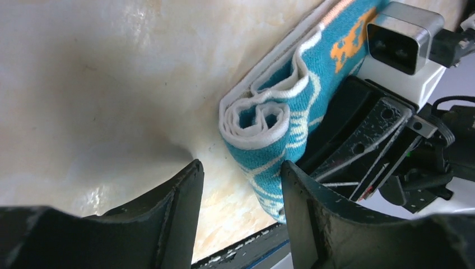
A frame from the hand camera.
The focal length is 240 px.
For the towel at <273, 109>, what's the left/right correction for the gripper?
right by 0.7 in
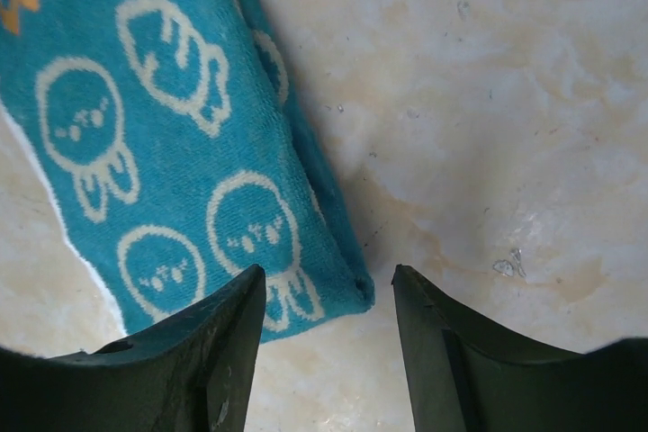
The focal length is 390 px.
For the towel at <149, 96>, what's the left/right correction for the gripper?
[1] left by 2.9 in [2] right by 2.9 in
1
